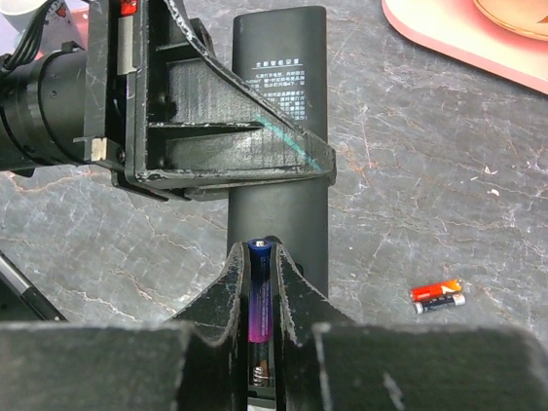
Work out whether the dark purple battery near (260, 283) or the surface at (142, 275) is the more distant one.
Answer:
The surface at (142, 275).
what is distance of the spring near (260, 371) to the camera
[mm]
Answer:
Approximately 155 millimeters.
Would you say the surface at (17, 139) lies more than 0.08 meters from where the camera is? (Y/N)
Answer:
Y.
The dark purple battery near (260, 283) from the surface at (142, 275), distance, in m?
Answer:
Approximately 0.261 meters.
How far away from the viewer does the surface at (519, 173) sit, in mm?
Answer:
Approximately 385 millimeters.
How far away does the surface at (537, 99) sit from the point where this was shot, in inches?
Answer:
Approximately 16.6 inches.
